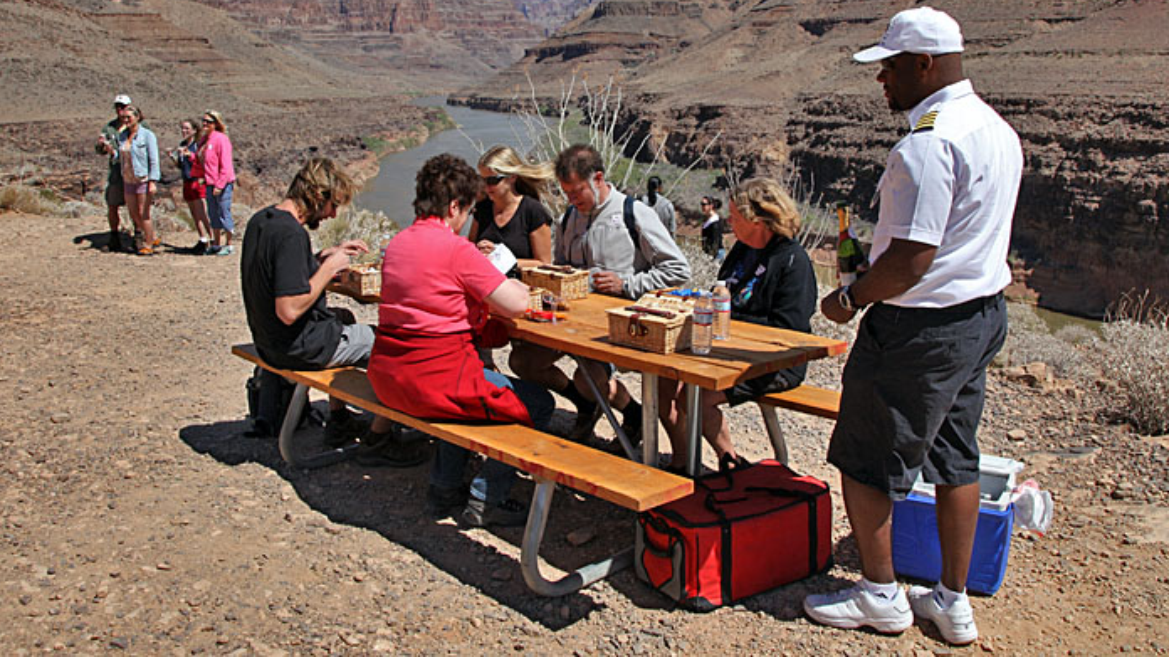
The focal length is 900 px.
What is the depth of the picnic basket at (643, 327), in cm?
384.0
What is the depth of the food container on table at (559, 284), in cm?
467.2
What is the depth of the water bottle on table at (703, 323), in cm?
376.8
